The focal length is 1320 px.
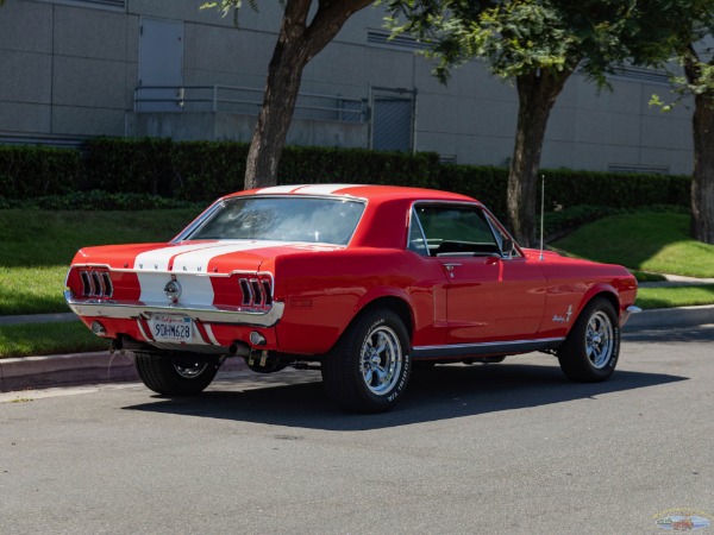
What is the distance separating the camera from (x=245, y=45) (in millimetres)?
28453

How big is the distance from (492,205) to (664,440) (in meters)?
23.2

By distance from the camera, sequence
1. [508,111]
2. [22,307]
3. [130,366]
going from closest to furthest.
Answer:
1. [130,366]
2. [22,307]
3. [508,111]

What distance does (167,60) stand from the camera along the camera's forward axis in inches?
1072

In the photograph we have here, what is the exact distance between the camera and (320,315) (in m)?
8.98

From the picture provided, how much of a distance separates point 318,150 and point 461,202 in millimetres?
15760

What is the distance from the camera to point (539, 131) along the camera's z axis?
23.0 meters

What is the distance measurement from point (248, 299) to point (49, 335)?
370 cm

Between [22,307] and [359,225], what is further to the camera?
[22,307]

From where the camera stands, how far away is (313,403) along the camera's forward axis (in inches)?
401

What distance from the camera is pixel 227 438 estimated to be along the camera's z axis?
8.57 metres

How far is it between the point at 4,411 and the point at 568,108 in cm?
2938

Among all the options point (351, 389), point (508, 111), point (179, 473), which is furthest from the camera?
point (508, 111)

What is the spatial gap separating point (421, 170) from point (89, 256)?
19.7 meters

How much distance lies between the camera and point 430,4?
1986cm

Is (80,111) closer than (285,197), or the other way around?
(285,197)

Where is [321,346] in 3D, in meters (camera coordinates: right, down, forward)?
(-0.24, 0.55, 9.10)

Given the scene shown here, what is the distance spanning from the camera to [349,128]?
28312mm

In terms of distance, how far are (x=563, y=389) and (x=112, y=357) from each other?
385cm

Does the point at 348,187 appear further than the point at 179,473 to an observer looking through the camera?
Yes

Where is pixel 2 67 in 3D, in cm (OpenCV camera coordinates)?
(-659, -373, 2456)

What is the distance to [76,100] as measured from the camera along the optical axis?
25.7m

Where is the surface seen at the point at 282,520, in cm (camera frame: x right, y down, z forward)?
(-36, 123, 641)
